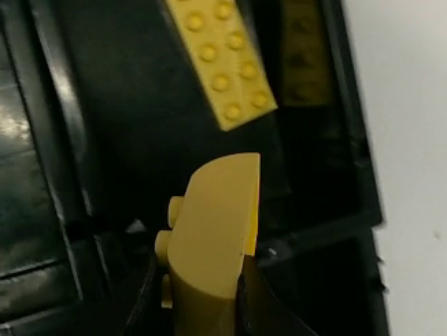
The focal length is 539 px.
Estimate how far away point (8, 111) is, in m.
0.255
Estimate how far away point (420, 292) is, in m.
0.341
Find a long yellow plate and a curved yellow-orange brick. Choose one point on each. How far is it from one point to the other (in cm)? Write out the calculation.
Long yellow plate: at (209, 32), depth ≈ 25.8 cm
Curved yellow-orange brick: at (219, 217), depth ≈ 14.6 cm
Difference in the image plane ≈ 8.6 cm
Depth difference = 25.8 - 14.6 = 11.2 cm
Distance = √(difference in the image plane² + depth difference²) = √(8.6² + 11.2²) = 14.1 cm
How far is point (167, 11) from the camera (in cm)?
26.2
